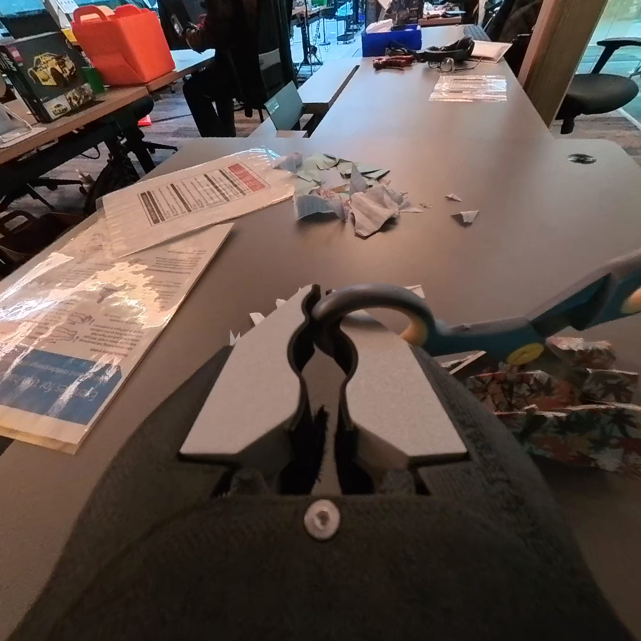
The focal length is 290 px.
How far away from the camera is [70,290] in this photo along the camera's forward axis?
1.089 ft

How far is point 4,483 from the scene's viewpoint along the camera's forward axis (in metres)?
0.205

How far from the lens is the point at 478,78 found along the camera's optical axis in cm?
100.8

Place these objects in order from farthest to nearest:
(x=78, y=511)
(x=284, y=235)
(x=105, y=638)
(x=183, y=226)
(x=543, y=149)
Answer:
(x=543, y=149)
(x=183, y=226)
(x=284, y=235)
(x=78, y=511)
(x=105, y=638)

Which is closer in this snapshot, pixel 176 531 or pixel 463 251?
pixel 176 531

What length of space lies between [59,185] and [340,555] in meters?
3.343

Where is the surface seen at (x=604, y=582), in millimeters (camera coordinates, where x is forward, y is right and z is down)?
(145, 144, 133)

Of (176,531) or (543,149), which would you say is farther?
(543,149)

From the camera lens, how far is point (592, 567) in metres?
0.149

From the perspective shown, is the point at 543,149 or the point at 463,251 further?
the point at 543,149

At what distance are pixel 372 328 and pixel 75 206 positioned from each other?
3.060 m

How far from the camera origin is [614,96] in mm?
1537

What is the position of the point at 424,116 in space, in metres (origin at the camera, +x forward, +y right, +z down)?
(0.813, 0.292, -0.570)

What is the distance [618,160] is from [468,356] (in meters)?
0.464

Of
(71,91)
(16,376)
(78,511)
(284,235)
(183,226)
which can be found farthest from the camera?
(71,91)

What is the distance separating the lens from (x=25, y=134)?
1265 millimetres

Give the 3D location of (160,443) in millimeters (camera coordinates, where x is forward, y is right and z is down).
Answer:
(67, -36, 28)

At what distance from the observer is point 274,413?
2.89 inches

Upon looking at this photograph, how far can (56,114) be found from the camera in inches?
54.76

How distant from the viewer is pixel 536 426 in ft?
0.541

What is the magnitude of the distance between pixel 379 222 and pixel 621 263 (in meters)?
0.265

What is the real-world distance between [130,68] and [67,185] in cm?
147.6

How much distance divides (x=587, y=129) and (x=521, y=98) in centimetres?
257.5
